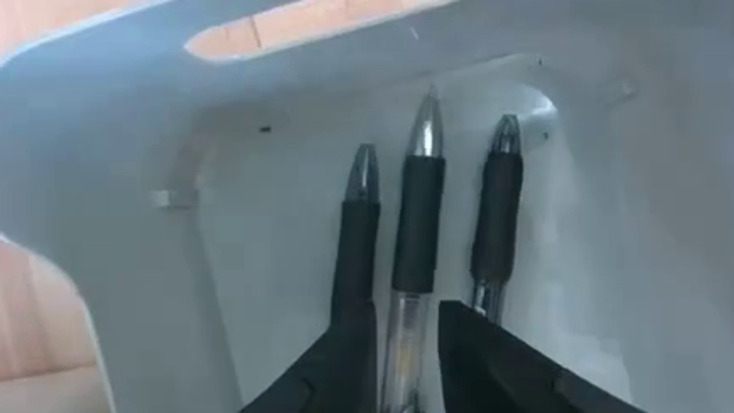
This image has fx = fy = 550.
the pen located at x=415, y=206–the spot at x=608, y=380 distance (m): 0.08
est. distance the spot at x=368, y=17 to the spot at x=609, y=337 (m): 0.12
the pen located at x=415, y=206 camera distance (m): 0.16
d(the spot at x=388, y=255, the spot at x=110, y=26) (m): 0.10
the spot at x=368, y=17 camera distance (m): 0.16
